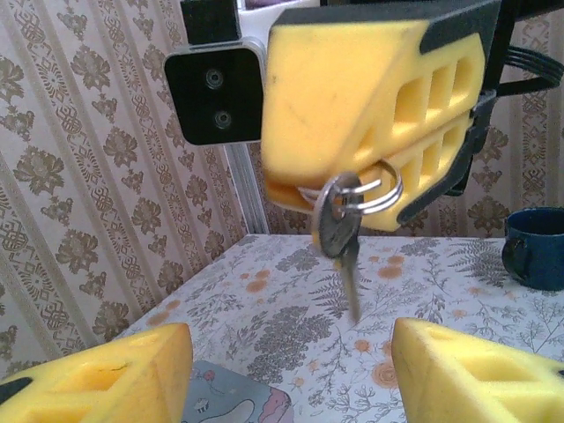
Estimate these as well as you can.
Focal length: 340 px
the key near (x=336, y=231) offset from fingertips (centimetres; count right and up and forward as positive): 0.9, 3.8, -0.9
